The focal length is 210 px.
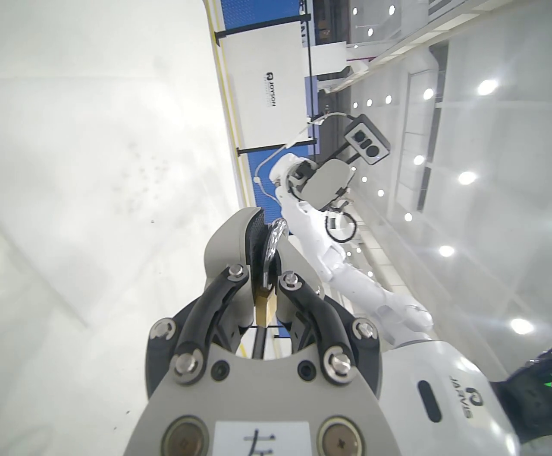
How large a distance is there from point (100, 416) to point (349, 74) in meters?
8.232

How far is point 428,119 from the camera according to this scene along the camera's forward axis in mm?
4311

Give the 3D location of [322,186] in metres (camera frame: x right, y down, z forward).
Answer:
(0.087, -0.066, 0.330)

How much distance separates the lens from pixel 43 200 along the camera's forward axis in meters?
0.147

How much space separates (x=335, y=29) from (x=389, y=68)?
1784mm

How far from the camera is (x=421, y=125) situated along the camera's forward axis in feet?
14.698

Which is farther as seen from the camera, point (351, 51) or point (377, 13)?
point (351, 51)

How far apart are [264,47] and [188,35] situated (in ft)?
9.487

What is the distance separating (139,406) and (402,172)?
650.2 centimetres

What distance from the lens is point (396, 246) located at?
605.7cm

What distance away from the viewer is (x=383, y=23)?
435.1cm

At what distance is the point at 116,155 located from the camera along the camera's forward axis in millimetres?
215

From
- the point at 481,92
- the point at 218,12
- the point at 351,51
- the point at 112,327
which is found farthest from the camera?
the point at 351,51

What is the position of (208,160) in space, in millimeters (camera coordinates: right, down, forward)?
(-136, -154, 467)

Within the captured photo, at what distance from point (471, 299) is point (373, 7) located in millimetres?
6973

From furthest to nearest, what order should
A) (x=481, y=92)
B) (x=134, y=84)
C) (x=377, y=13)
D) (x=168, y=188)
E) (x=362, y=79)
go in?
(x=362, y=79) > (x=377, y=13) > (x=481, y=92) > (x=168, y=188) > (x=134, y=84)

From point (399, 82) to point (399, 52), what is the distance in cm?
64.8

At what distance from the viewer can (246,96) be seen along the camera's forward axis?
2865 mm

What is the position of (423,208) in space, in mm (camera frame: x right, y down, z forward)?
(3808, -482, 4926)

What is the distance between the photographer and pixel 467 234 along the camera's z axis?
400.0 cm

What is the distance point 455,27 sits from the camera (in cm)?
310.4

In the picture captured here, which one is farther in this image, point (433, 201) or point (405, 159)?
point (405, 159)

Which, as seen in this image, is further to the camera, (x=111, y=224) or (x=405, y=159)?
(x=405, y=159)
